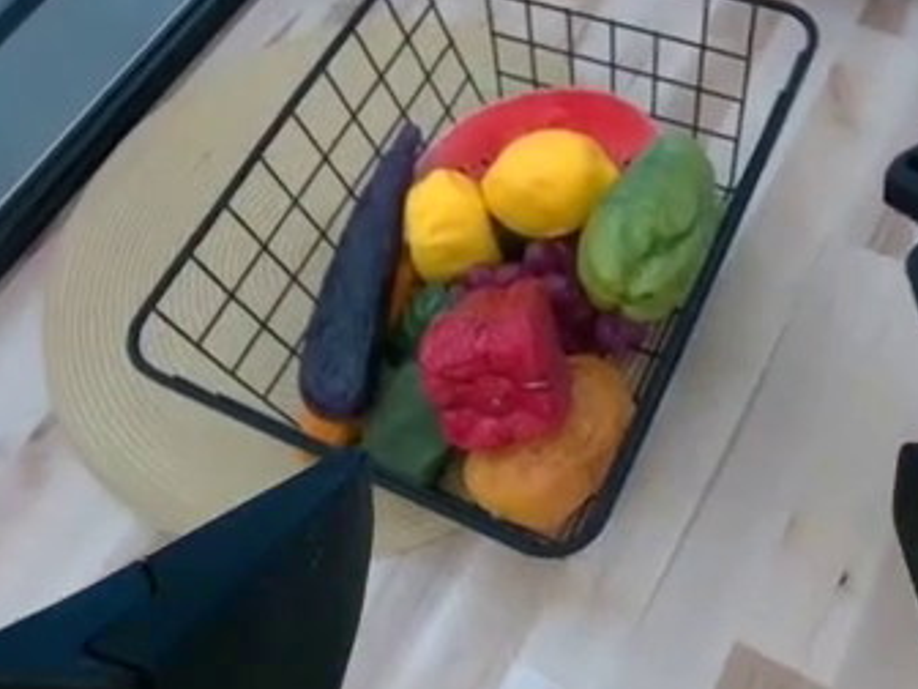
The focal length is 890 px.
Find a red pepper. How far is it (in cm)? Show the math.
Position in the image: (493, 356)
Edge pixels: (474, 294), (513, 442)
Size in the image = sqrt((513 - 474)**2 + (442 - 294)**2) = 153 px
Real size ~ 6.8 cm
Depth = focal length * real size / size in the image = 890 * 6.8 / 153 = 39.6 cm
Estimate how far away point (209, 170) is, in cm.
57.4
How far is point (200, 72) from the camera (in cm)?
61.5
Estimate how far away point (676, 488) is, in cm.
45.0
